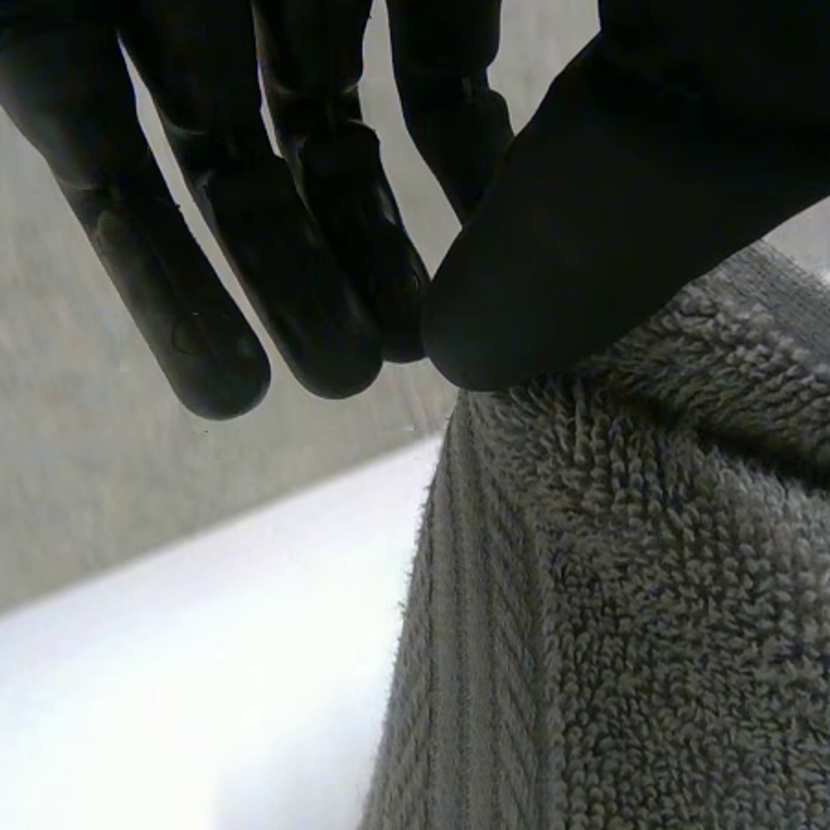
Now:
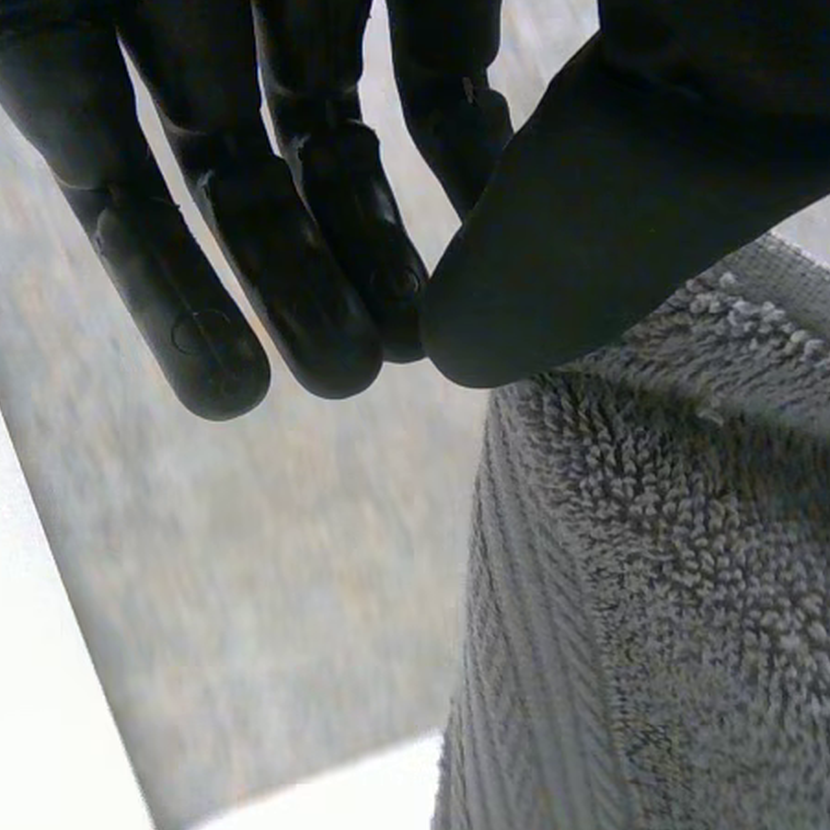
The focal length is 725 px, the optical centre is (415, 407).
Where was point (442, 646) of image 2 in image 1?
[155, 462]
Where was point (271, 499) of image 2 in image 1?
out of view
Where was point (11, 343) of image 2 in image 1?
out of view
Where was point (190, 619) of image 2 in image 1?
out of view
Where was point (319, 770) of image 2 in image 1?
[14, 603]
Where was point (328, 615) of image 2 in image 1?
[15, 431]
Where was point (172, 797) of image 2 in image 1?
out of view
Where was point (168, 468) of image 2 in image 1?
out of view
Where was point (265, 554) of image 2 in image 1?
out of view
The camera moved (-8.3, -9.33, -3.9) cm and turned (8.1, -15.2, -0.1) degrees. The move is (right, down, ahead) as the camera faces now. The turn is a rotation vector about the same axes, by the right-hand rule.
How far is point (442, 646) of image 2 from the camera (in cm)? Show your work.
In image 1: (155, 462)
Lens distortion: small
With the camera's turn undone = (155, 462) rotated by (-8.1, 15.2, 0.1) degrees = (355, 561)
Parallax in x = 355 − 442 = -87 px
Pixels from centre = 355 − 415 = -60 px
Depth = (focal length × move right − pixels from centre × move ahead) / parallax = (725 × (-8.3) − (-60) × (-3.9)) / (-87) = (-6017.5 − 234) / (-87) = -6251.5 / (-87) = 71.9 cm
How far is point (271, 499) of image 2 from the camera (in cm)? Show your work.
In image 1: out of view, so can't triangulate
Depth by eye ≈ 70.6 cm
